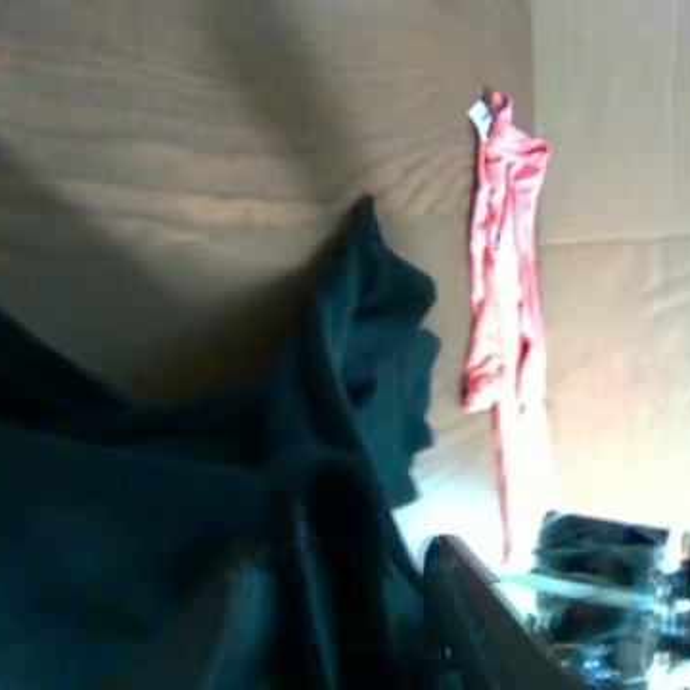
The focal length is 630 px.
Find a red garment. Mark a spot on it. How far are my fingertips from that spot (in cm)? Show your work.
Where the fingertips would meet: pixel (345, 566), depth: about 9.5 cm
Red garment: pixel (506, 361), depth: about 74.4 cm
Ahead = object depth - fingertip depth = 74.4 - 9.5 = 64.9 cm
Right of the fingertips: about 18.6 cm
Down from the fingertips: about -1.5 cm
Total distance = sqrt(ahead^2 + right^2 + down^2) = sqrt(64.9^2 + 18.6^2 + (-1.5)^2) = 67.5 cm
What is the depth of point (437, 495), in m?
0.629
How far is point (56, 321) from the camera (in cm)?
27.7
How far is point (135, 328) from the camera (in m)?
0.313
